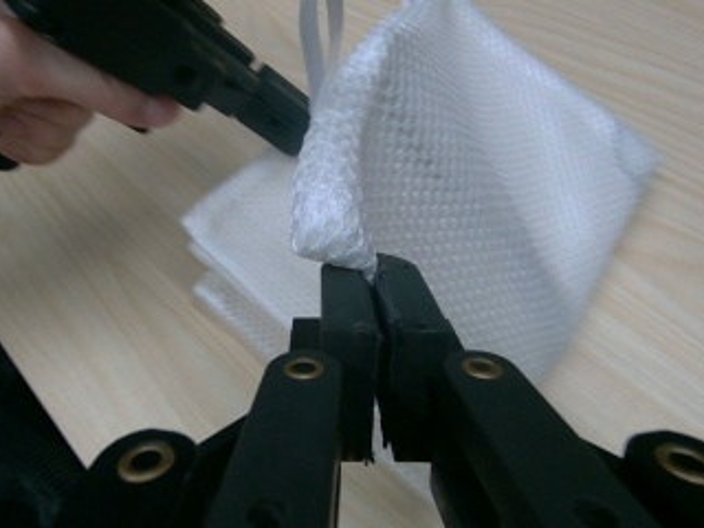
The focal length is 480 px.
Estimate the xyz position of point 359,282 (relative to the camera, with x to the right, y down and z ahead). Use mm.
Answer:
(1, 4, 97)

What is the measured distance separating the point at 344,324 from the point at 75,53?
152 millimetres

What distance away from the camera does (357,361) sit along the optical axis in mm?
79

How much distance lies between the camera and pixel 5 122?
7.37 inches

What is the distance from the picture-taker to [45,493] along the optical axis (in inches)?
7.87

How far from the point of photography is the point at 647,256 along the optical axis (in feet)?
0.763

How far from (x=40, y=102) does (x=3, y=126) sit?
0.021 metres

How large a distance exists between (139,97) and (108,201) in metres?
0.111

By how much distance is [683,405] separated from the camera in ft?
0.663

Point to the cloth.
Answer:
(471, 166)

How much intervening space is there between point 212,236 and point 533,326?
15.0cm

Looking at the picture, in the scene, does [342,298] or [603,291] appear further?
[603,291]

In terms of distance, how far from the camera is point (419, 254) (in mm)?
169

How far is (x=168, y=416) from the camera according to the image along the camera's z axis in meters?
0.213

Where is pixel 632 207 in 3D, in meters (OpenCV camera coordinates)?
(0.138, -0.028, 0.243)

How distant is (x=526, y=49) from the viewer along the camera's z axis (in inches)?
11.87

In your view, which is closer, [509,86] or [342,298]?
[342,298]

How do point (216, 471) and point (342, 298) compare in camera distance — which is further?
point (342, 298)
